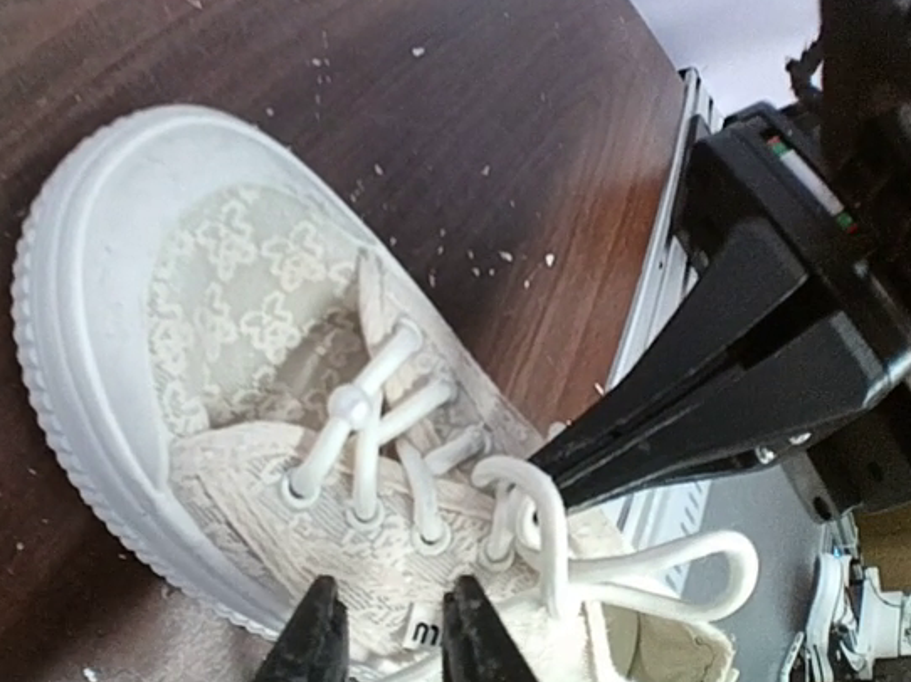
- Suppose the image is rotated so its left edge becomes the top edge. Would the sole @ column 42, row 326 be above or below the shoe @ column 242, row 325?
- Above.
- If motion from the shoe @ column 242, row 325's position to the sole @ column 42, row 326's position continued one more equal step, would it end up to the left or right of the sole @ column 42, row 326?
- Left.
